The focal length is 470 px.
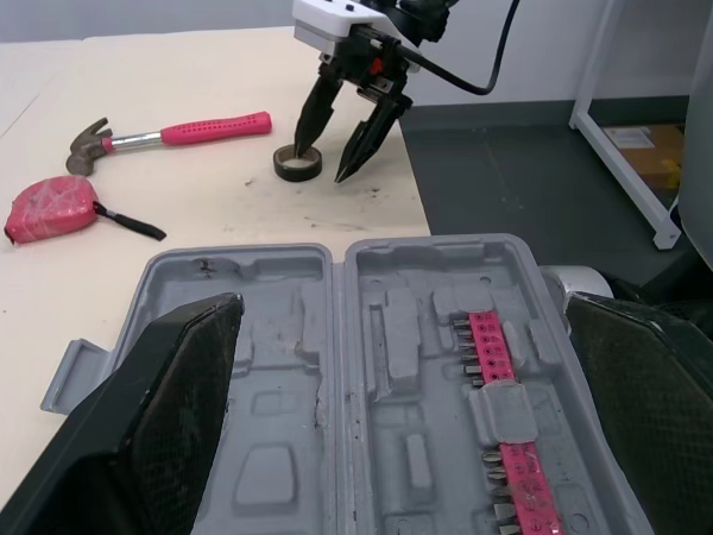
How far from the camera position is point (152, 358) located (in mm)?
67

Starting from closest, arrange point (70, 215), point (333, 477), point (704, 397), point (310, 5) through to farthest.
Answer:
1. point (704, 397)
2. point (333, 477)
3. point (310, 5)
4. point (70, 215)

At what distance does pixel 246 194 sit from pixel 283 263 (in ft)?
0.341

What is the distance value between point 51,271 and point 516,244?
0.315 metres

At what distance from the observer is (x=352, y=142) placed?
363 mm

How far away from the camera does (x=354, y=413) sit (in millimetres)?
229

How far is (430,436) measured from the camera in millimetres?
230

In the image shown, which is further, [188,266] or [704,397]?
[188,266]

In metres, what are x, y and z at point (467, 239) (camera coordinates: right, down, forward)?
(0.072, -0.018, 0.304)

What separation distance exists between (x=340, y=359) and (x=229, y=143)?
0.267m

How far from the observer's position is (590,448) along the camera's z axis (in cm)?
21.8

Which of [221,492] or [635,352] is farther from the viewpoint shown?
[221,492]

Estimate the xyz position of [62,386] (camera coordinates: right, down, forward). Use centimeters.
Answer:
(-14.1, 5.8, 22.8)

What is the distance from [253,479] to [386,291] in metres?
0.125

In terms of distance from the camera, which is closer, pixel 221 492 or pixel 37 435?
pixel 221 492

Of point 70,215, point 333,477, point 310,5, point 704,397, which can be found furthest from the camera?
point 70,215

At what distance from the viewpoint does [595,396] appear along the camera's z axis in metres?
0.091

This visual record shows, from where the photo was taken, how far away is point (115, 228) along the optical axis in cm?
35.7

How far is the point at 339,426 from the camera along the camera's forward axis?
0.228 m

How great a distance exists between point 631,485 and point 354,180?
333 mm

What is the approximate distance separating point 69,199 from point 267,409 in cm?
24.2

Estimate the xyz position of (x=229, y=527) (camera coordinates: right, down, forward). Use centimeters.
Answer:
(-5.5, 11.4, 20.6)

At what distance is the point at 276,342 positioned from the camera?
27.0cm
